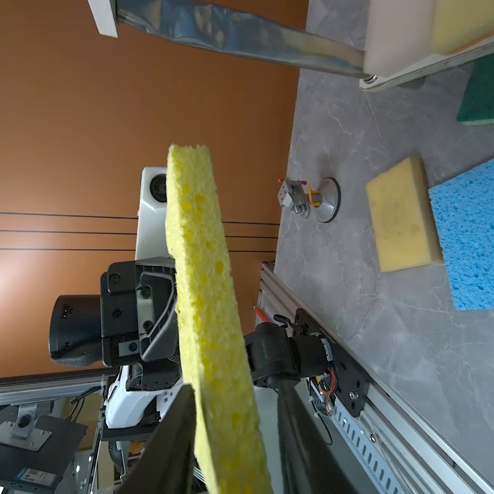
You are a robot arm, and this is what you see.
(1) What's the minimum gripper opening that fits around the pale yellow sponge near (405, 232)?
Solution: 6.7 centimeters
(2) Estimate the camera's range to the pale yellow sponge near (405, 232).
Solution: 31.8 centimeters
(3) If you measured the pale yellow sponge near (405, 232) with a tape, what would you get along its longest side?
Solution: 11.3 centimeters
